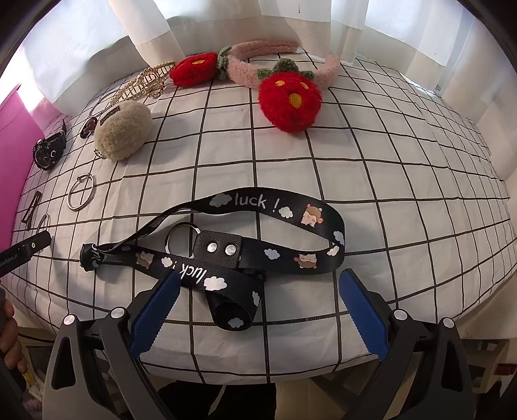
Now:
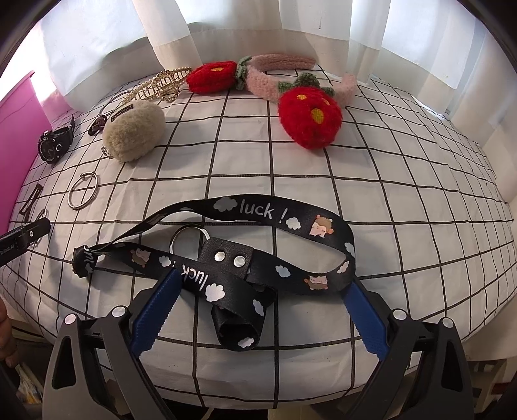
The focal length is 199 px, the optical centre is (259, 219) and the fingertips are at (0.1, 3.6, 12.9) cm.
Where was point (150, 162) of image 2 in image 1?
[140, 158]
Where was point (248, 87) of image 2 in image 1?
[230, 76]
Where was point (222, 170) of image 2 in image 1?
[208, 160]
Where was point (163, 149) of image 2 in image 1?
[152, 144]
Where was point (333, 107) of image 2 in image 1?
[311, 91]
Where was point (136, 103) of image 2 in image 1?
[122, 104]
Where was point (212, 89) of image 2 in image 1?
[195, 81]
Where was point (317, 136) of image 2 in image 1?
[296, 120]
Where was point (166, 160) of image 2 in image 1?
[155, 155]
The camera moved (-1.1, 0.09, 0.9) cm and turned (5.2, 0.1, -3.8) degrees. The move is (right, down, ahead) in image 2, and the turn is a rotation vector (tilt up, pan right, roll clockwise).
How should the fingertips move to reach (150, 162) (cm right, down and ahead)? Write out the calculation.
Same point in image 1: (140, 158)
Lens distortion: too large to triangulate
Estimated depth ~ 15.5 cm
Right of the camera ~ -9.9 cm
Down from the camera ~ -5.2 cm
Offset = (right, down, depth) - fingertips = (-9.9, -5.2, 15.5) - (0.1, 3.6, 12.9) = (-10.0, -8.8, 2.6) cm
Between the fingers? no
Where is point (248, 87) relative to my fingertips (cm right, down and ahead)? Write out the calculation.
Same point in image 1: (230, 76)
Lens distortion: too large to triangulate
Estimated depth ~ 19.2 cm
Right of the camera ~ -1.3 cm
Down from the camera ~ -15.3 cm
Offset = (right, down, depth) - fingertips = (-1.3, -15.3, 19.2) - (0.1, 3.6, 12.9) = (-1.4, -18.9, 6.3) cm
Between the fingers? no
